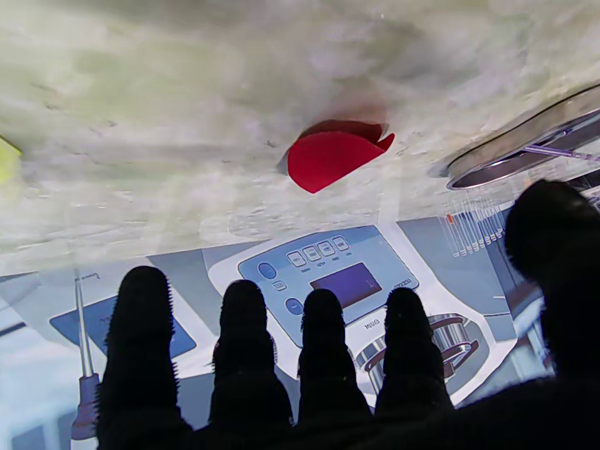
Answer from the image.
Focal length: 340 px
Which one is closer to the lens, point 430,96 or point 539,109, in this image?

Point 430,96 is the nearer one.

From the camera, how far is point 231,213?

Roughly 0.337 metres.

how far away is point 301,127 from the camera in this shot

0.200 metres or so.

How much extra distance from the camera does point 174,345 have compared with point 150,204?

Point 174,345 is 0.184 metres farther back.

Give the depth of point 407,65 relative to the camera.

It's roughly 0.162 metres from the lens.

Distance, point 430,96 to point 407,65?

0.044 metres

